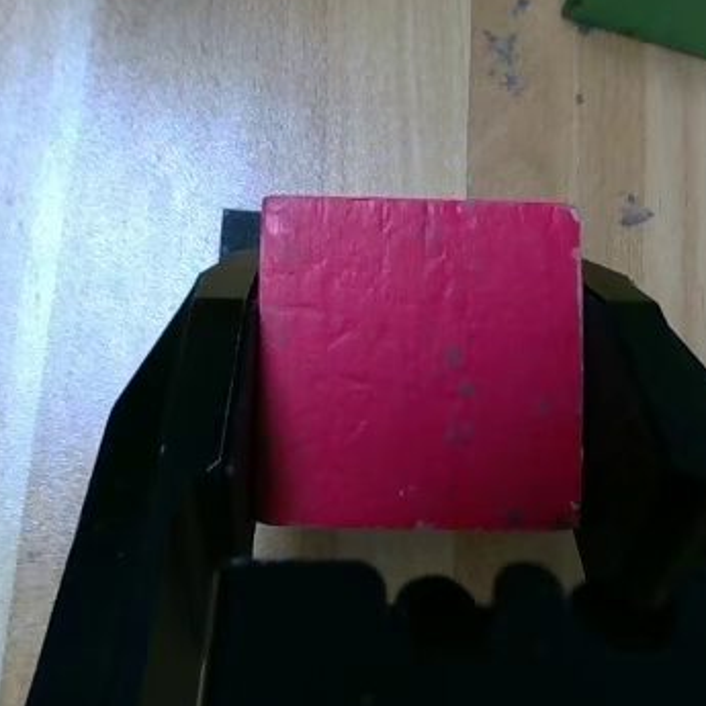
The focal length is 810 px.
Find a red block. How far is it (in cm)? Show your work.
Pixel: (418, 408)
Endpoints: (419, 201), (419, 526)
Span in pixels = 526 - 201 = 325 px
Physical span ≈ 4.2 cm
Depth = focal length × physical span / span in pixels = 810 × 4.2 / 325 = 10.5 cm
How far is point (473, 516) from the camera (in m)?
0.102
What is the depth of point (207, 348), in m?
0.099
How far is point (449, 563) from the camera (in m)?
0.155
